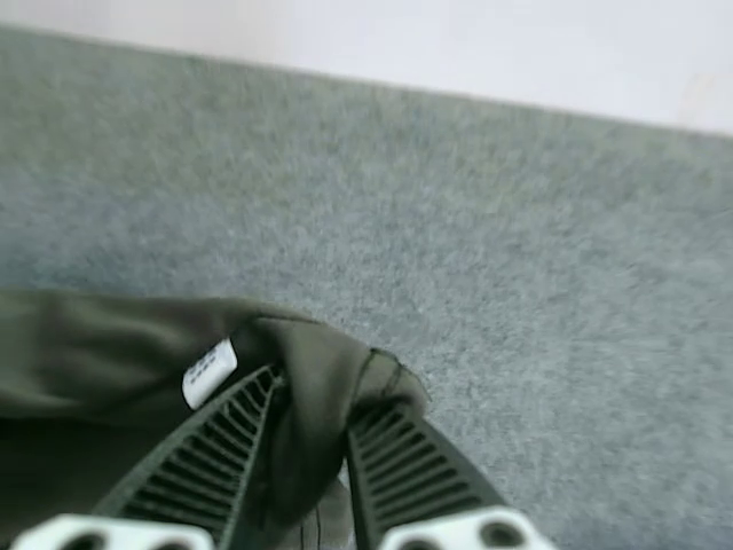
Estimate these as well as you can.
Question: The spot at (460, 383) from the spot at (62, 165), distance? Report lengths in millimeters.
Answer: 361

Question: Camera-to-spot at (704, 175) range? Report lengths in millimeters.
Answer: 441

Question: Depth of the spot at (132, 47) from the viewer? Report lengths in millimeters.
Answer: 493

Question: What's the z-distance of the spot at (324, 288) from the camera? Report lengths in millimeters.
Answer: 378

